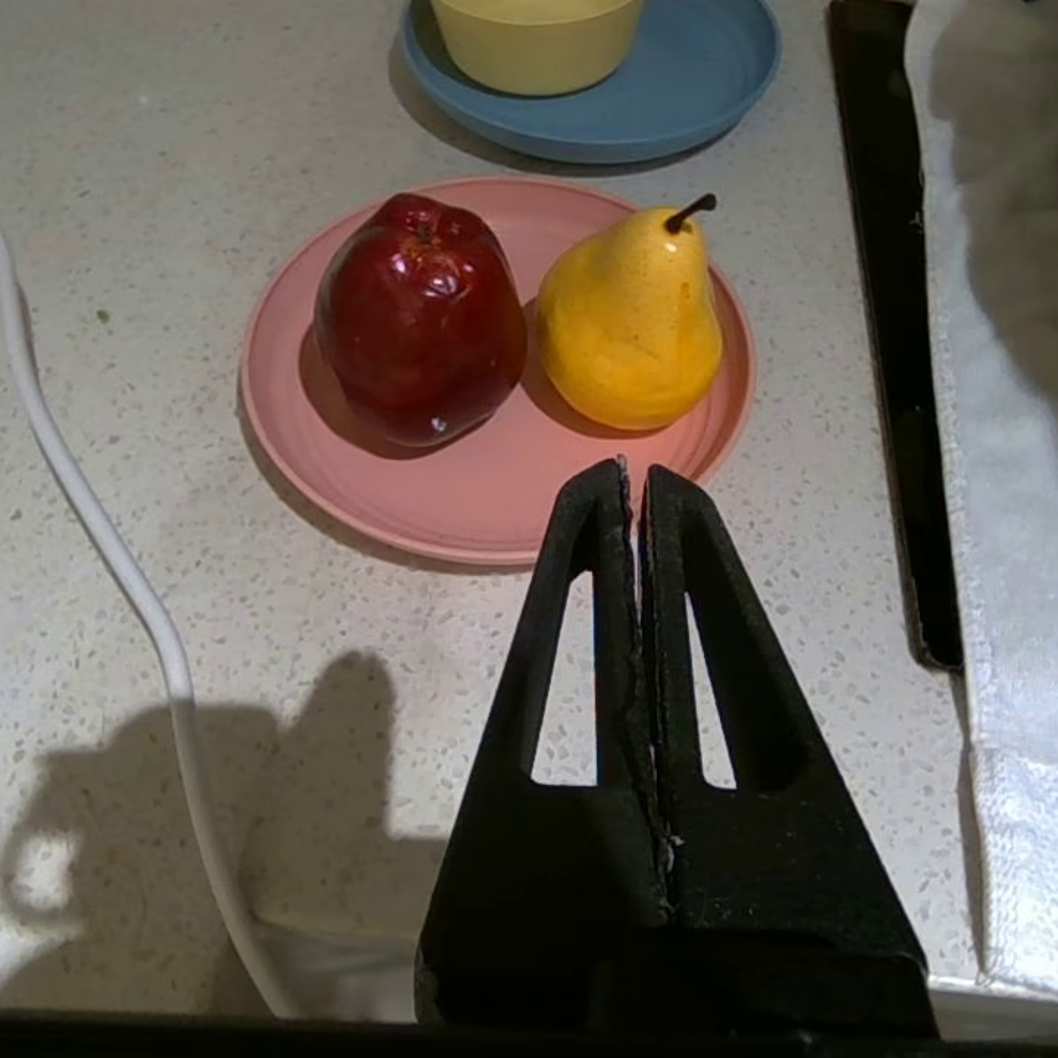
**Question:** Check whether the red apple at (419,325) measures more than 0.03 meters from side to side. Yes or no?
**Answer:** Yes

